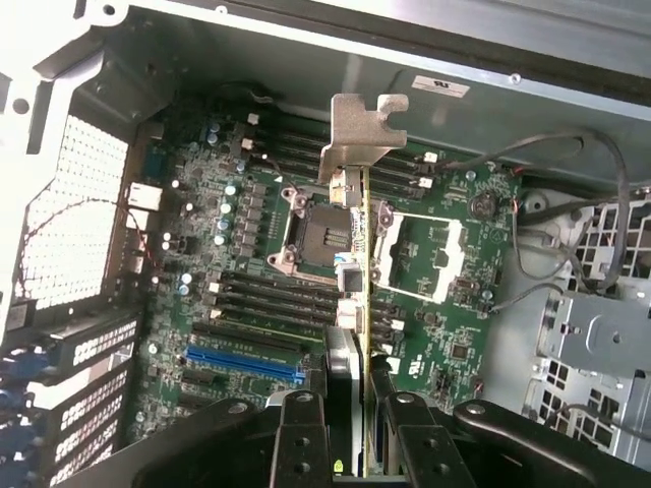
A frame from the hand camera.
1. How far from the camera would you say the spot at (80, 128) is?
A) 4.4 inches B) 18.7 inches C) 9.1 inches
C
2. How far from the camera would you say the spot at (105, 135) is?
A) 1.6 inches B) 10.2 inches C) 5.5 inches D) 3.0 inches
B
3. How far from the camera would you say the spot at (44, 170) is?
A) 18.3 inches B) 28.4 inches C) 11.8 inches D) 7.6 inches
D
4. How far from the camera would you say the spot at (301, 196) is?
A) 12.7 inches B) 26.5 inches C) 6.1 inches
A
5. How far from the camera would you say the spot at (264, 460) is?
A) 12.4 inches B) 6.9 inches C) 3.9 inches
C
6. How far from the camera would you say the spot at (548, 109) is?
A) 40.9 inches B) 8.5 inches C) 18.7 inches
B
